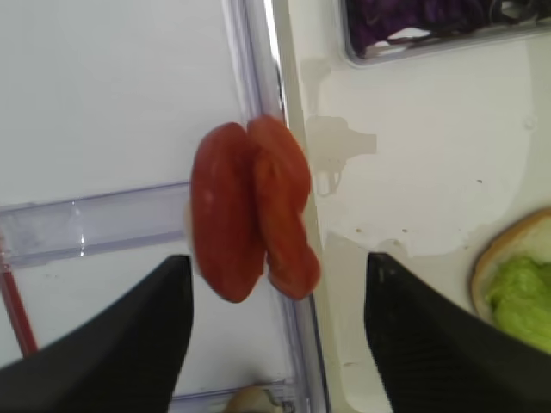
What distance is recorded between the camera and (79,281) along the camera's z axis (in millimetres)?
258

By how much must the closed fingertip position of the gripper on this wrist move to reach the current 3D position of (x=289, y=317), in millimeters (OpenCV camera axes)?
(7, 52, 138)

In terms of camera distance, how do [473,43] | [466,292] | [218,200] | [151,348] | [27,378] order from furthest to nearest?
[466,292] > [473,43] > [218,200] > [151,348] > [27,378]

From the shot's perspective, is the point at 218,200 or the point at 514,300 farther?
the point at 514,300

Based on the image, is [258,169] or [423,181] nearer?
[258,169]

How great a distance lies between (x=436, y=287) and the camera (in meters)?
0.248

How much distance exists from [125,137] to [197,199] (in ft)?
0.273

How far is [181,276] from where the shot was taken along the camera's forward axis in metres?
0.110

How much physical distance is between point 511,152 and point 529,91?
0.106ft

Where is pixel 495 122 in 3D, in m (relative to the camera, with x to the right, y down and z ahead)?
(0.116, -0.034, 0.225)

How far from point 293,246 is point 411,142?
9.1cm

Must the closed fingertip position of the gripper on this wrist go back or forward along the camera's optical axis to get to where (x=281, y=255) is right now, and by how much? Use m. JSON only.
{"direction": "forward", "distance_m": 0.078}

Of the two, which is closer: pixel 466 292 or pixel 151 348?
pixel 151 348

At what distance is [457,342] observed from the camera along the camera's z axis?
73 millimetres

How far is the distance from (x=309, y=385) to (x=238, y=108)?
0.176 metres

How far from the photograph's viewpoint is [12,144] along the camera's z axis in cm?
23.8

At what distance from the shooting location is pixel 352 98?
226 millimetres

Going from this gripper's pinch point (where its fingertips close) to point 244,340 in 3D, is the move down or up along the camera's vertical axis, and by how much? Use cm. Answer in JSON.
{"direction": "down", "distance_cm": 6.8}

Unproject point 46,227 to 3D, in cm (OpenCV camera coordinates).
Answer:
(-13.5, 2.4, 25.0)

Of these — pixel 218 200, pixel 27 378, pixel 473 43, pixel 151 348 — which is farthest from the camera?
pixel 473 43

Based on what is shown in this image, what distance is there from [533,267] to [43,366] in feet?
0.740

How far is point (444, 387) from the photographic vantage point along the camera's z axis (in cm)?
7.2

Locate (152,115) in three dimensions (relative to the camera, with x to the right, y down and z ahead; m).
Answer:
(-0.068, -0.039, 0.232)

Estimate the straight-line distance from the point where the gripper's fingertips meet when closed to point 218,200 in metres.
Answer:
0.067

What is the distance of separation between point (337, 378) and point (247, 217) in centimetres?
13.5

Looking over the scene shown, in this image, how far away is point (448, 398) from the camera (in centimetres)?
7.1

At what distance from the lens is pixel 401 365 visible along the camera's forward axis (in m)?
0.096
